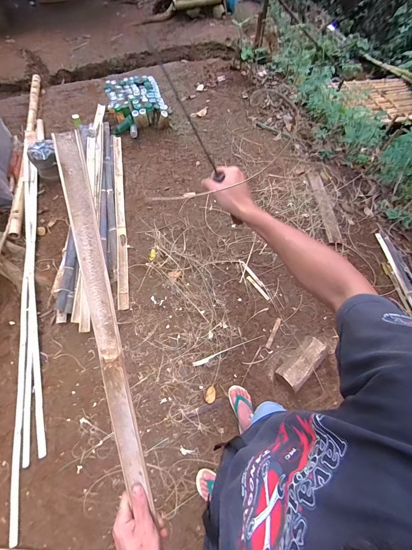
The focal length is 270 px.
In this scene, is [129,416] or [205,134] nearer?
[129,416]

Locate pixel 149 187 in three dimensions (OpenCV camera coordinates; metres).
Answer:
(-0.455, -0.701, 2.183)

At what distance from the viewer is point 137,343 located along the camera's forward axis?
1.591 metres

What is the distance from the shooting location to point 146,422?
1.389m

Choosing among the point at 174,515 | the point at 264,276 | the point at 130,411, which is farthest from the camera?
the point at 264,276

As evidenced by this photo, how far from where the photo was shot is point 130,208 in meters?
2.074

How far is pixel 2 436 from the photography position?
1.416 metres

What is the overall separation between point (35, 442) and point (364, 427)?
1680 mm

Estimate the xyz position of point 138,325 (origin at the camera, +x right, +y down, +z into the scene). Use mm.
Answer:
(-409, 303, 1646)

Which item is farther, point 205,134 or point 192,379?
point 205,134

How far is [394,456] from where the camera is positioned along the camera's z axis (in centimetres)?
20.9

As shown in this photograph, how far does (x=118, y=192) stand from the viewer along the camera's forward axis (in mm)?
2145

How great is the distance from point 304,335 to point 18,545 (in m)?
1.634

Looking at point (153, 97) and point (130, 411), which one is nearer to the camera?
point (130, 411)

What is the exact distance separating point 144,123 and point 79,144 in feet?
7.819

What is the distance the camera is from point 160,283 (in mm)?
1745

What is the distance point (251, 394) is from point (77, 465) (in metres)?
0.920

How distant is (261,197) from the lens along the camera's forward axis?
6.772 feet

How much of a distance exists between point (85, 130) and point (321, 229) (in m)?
2.068

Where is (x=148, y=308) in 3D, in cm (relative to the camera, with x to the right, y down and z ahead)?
(-36.1, 20.7, 169.1)

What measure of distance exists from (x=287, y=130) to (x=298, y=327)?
1945 millimetres

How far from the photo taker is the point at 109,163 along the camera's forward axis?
2.247 meters

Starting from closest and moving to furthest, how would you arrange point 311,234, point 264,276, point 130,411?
point 130,411 < point 264,276 < point 311,234
